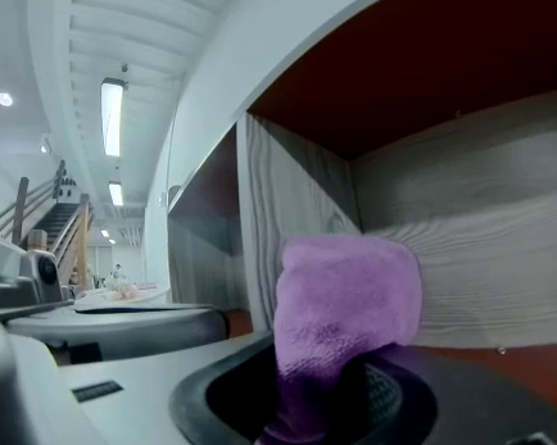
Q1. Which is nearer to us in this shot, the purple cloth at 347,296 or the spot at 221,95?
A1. The purple cloth at 347,296

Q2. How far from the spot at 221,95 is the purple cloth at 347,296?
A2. 72.7 cm

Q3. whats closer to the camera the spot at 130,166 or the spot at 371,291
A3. The spot at 371,291

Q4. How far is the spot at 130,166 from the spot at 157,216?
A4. 204.4 cm

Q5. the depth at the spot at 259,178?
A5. 12.1 cm

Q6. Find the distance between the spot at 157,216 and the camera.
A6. 176.8 cm

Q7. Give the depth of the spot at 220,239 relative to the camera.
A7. 42.1 cm

